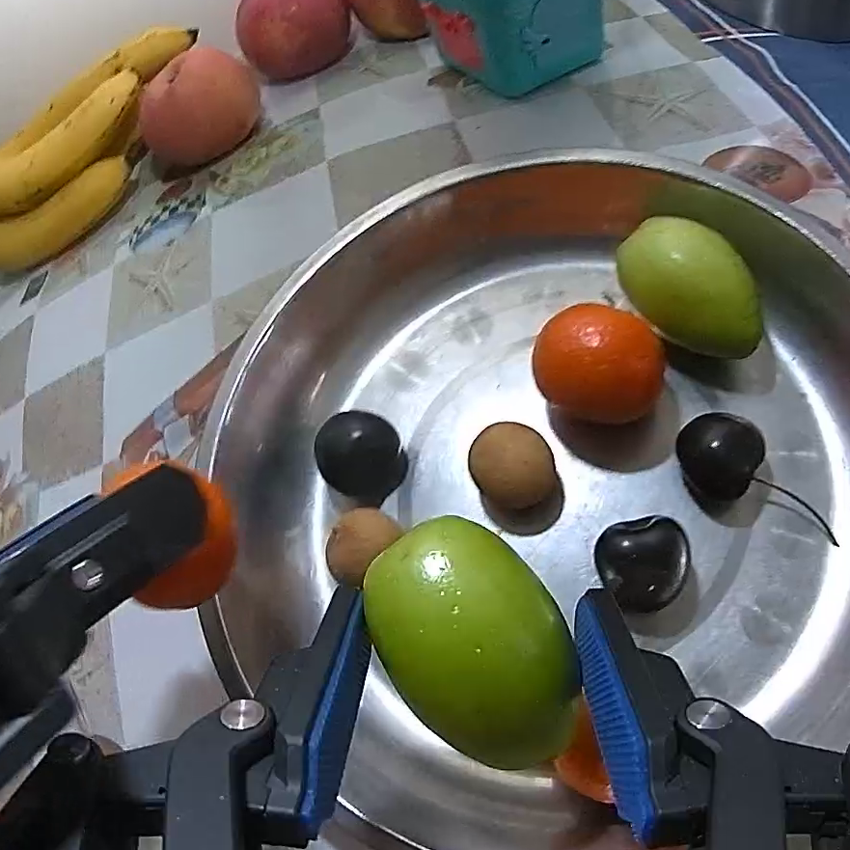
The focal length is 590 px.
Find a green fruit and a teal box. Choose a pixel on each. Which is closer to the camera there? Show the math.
Green fruit: at (472, 640), depth: about 9.8 cm
Teal box: at (515, 26), depth: about 21.4 cm
Compare the depths: 9.8 < 21.4
Closer: green fruit
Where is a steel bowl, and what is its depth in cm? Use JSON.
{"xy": [419, 313], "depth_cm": 21.3}
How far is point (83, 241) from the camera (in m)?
0.297
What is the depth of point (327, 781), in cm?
7.2
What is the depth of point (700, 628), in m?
0.159
